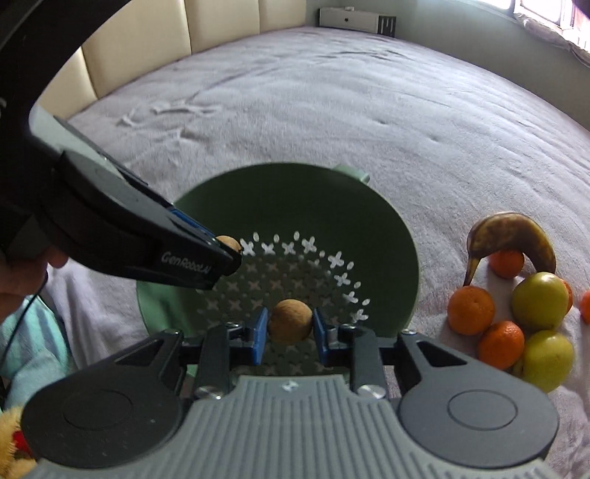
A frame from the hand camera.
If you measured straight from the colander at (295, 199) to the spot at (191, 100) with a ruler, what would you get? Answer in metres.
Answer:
Approximately 0.488 m.
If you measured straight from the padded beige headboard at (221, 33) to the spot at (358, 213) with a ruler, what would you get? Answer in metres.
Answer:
Approximately 1.277 m.
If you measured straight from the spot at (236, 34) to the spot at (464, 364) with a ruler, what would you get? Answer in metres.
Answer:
Approximately 1.494 m.
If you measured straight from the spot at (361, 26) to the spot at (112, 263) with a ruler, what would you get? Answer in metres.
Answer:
Approximately 2.117 m.
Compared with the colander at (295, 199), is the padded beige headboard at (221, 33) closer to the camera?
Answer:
No.
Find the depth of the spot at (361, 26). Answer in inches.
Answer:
Approximately 55.6 in.
